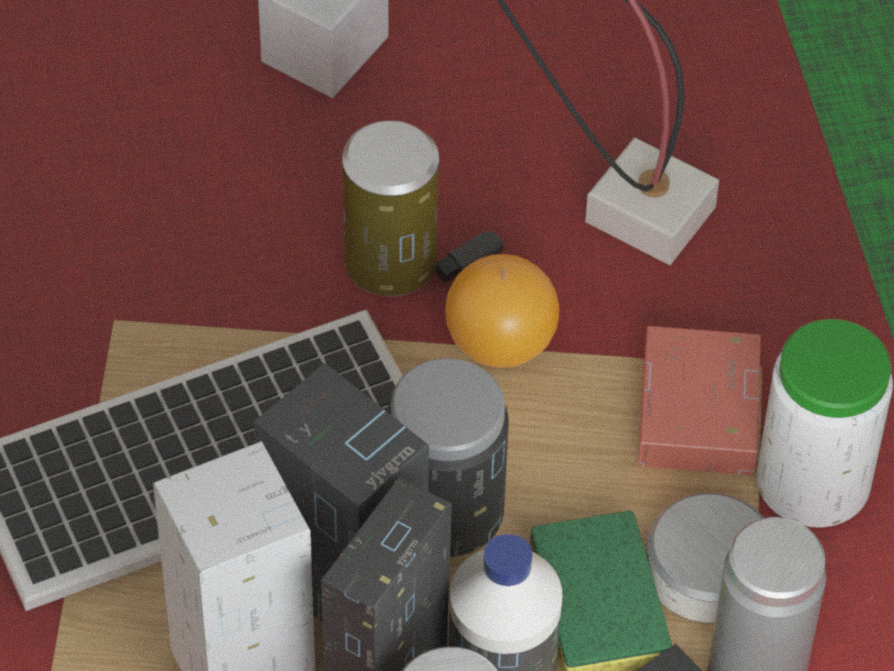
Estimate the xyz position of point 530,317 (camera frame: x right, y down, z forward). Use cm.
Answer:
(5.7, -1.2, 214.8)

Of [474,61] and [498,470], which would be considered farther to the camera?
[474,61]

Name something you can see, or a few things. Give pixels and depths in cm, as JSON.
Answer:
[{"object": "can", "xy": [694, 551], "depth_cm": 206.7}, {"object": "jar", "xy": [769, 599], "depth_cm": 191.2}]

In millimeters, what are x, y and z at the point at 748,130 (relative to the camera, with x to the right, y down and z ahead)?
(223, -152, 2331)

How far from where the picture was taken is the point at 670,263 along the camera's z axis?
2250 millimetres

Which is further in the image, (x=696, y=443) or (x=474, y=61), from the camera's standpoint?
(x=474, y=61)

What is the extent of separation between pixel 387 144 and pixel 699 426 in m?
0.29

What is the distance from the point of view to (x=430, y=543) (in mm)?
1906

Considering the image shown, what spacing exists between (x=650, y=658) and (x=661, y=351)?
243 millimetres

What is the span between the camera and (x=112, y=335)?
2.21 metres

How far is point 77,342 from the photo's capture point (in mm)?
2206

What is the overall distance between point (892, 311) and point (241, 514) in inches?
63.39

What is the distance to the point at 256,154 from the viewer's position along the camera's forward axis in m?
2.31

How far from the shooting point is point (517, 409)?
7.140 ft

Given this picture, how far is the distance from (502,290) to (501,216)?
0.466ft

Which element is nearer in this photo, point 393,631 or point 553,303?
point 393,631

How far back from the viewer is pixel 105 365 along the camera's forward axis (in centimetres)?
219.4

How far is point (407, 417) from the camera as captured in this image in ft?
6.61
